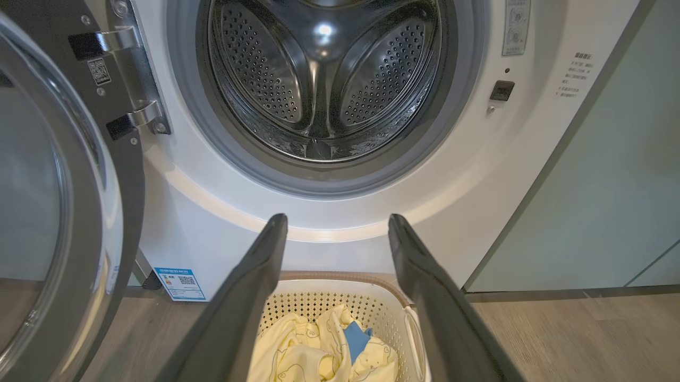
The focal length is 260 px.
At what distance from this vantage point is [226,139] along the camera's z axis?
31.5cm

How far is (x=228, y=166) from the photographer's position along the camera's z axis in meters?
0.34

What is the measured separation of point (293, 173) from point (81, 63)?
0.23 metres

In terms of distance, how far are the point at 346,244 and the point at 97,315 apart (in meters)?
0.31

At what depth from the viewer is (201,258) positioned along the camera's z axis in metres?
0.43

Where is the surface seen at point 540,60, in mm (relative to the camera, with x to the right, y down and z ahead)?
(210, -133, 262)

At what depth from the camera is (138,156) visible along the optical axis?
0.28m

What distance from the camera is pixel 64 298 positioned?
188 millimetres

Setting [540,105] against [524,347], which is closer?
[540,105]

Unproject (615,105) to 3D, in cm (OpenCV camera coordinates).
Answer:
(32.6, -9.6, 28.6)

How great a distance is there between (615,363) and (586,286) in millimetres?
164

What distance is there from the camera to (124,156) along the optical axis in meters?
0.26

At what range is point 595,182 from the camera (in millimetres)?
359

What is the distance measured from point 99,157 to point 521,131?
39.7cm

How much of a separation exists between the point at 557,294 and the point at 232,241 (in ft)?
2.53

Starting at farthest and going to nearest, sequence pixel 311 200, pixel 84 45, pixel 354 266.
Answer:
1. pixel 354 266
2. pixel 311 200
3. pixel 84 45

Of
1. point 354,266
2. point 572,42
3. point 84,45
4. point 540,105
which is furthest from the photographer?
point 354,266

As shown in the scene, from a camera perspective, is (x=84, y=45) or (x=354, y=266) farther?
(x=354, y=266)

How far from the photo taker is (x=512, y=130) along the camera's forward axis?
30.9 cm

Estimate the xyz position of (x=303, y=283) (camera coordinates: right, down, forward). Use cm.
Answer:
(-6.3, 17.3, 46.1)

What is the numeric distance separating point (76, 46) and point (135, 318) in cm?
54.7

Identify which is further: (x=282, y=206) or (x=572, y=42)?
(x=282, y=206)

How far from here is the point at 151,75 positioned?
264 millimetres
